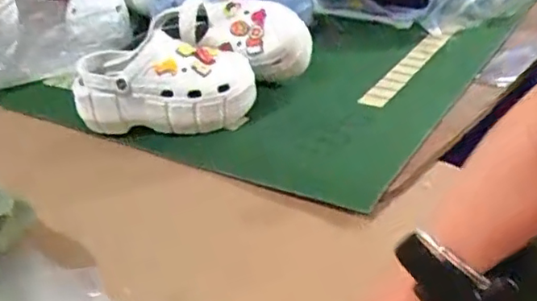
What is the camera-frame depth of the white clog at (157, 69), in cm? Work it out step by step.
Edge pixels: (72, 85), (256, 85)
True span across the view ≈ 26.2 cm
Apparent span = 256 - 72 = 184 px
Focal length ≈ 580 px
Depth = focal length × true span / apparent span = 580 × 26.2 / 184 = 82.6 cm
